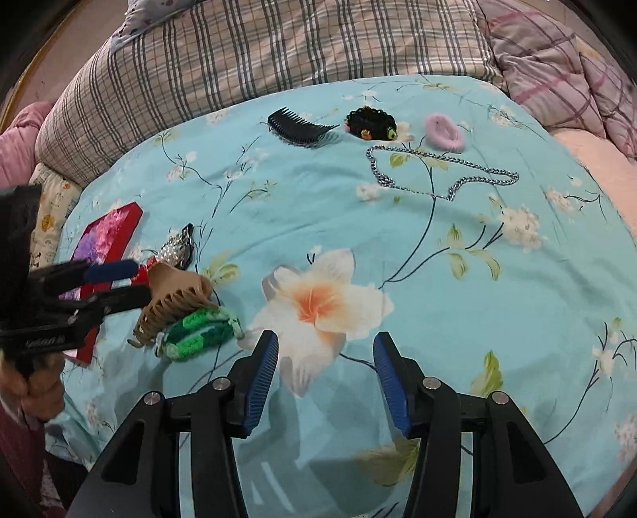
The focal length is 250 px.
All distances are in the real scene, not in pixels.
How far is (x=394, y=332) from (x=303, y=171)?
0.660ft

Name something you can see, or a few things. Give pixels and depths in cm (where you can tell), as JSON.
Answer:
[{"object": "black comb", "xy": [299, 126], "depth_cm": 30.8}, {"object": "silver chain", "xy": [442, 175]}, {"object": "pink scrunchie", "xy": [444, 132], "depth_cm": 22.2}]

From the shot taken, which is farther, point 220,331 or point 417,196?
point 417,196

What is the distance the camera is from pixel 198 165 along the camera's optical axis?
0.361m

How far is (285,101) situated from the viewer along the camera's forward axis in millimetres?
371

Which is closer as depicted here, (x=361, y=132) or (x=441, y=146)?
(x=441, y=146)

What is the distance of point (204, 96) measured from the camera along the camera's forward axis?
1.261 ft

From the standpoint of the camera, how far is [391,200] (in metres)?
0.207

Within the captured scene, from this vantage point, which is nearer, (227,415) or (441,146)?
(227,415)

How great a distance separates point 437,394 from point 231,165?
370mm

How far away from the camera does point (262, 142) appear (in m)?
0.322

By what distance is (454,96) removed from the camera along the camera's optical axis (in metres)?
0.286

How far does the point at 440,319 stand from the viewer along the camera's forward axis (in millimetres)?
139

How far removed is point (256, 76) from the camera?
0.377 meters

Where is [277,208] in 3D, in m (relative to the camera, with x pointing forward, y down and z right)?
(0.240, -0.065, -0.047)

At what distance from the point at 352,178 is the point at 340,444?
0.743 ft

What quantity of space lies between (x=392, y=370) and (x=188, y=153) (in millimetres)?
493

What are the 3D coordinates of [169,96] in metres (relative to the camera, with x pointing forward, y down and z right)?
(0.359, -0.397, -0.346)
